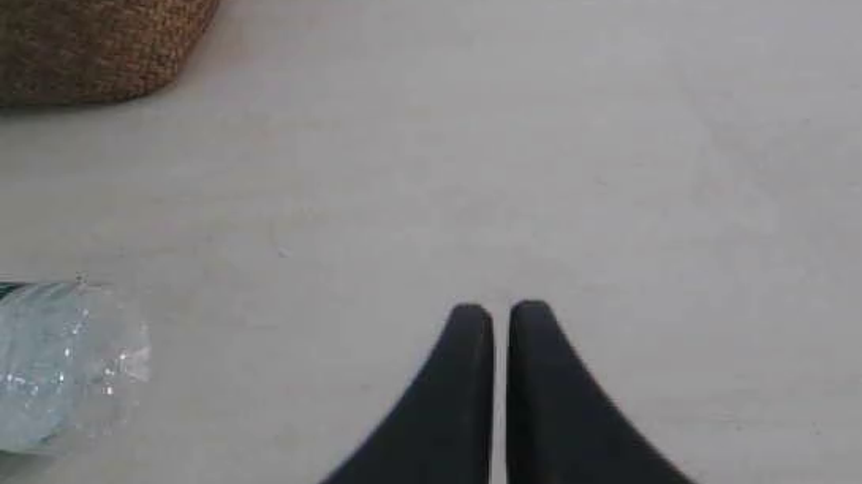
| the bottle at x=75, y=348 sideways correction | 158 millimeters left |
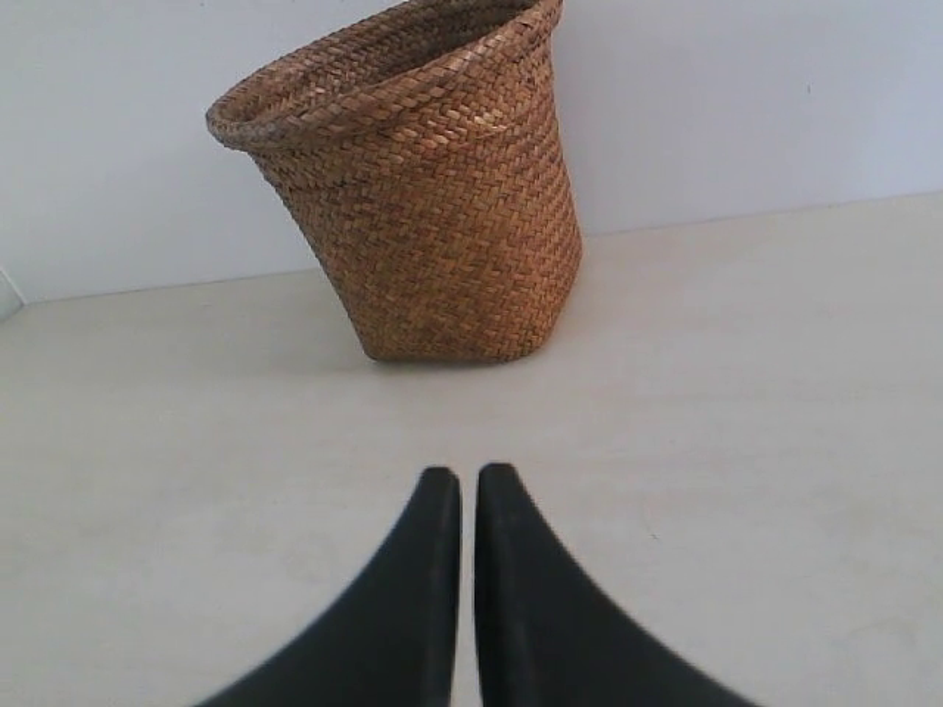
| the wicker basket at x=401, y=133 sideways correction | 36 millimeters left |
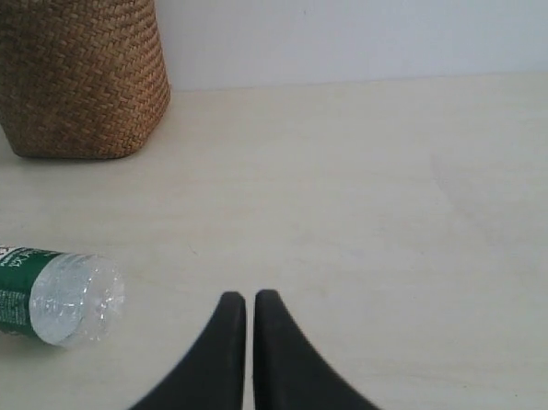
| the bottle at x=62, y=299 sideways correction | 120 millimeters left |
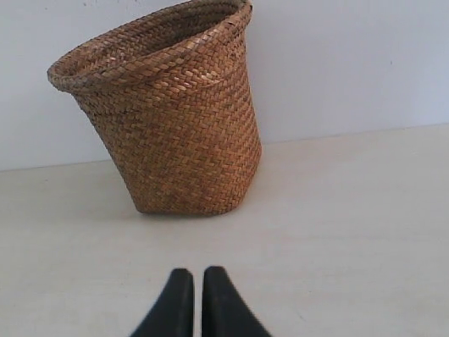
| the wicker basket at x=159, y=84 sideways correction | 36 millimeters left |
